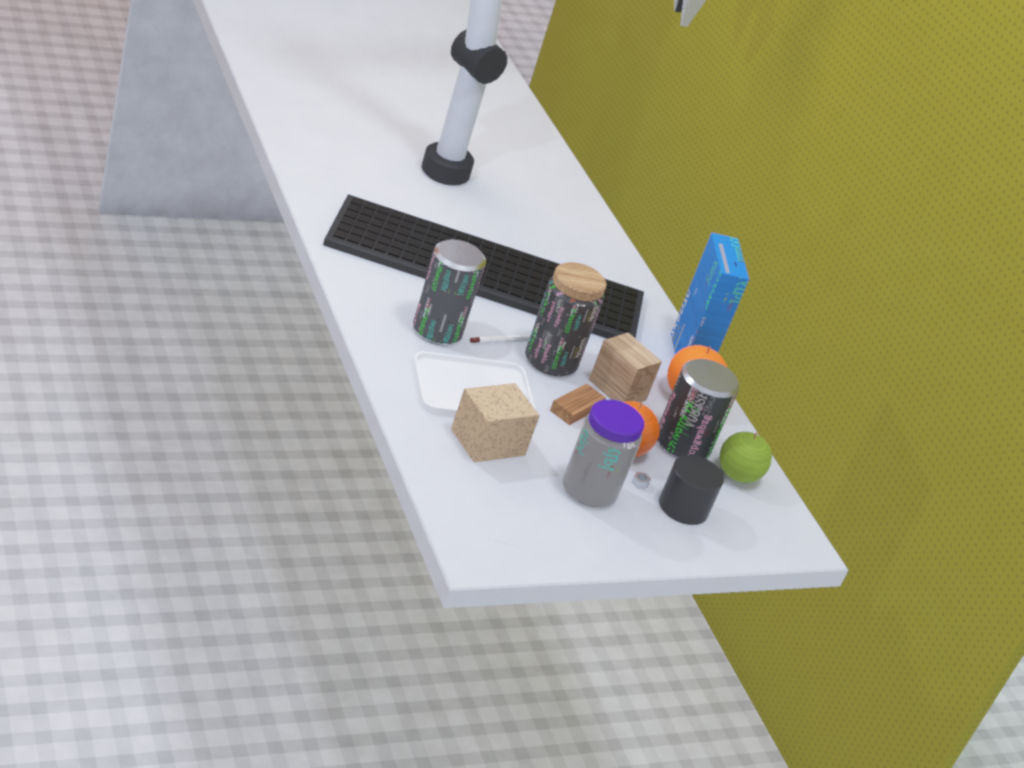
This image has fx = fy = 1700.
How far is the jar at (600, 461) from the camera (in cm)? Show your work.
Actual size ≈ 12.6 cm
Opposite edges: (584, 504), (623, 402)
Apparent size = √((623 − 584)² + (504 − 402)²) = 109 px
Distance from the camera = focal length × actual size ÷ apparent size = 1700 × 12.6 ÷ 109 = 196.5 cm
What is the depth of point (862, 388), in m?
2.533
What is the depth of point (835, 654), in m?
2.591
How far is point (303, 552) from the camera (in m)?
2.793
